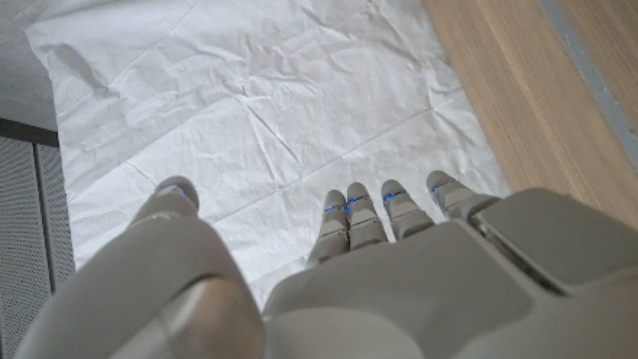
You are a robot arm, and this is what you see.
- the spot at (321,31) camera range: 57.7 cm
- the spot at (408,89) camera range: 54.2 cm
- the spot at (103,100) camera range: 72.9 cm
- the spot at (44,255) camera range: 129.8 cm
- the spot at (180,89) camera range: 66.1 cm
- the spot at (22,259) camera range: 122.1 cm
